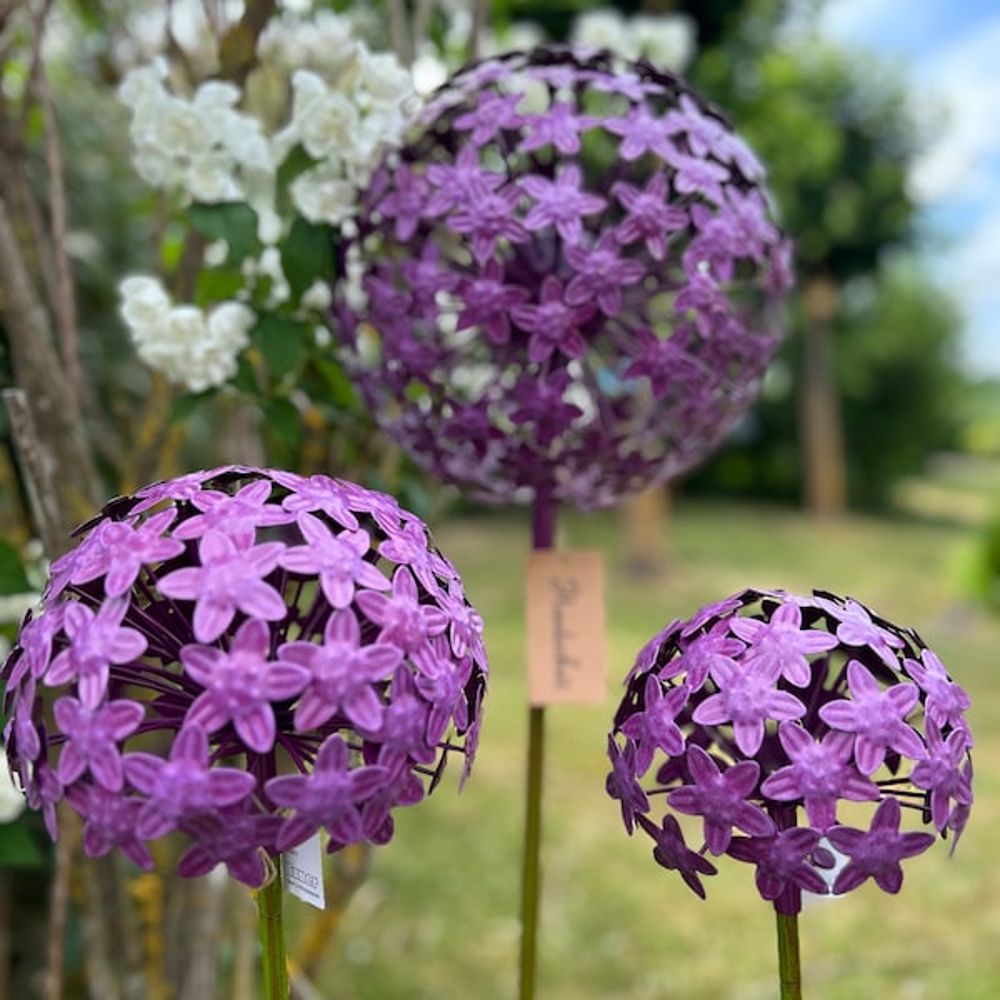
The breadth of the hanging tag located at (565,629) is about 1.5in.
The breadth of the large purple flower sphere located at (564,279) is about 8.8in.
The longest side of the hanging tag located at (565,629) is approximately 3.0in.
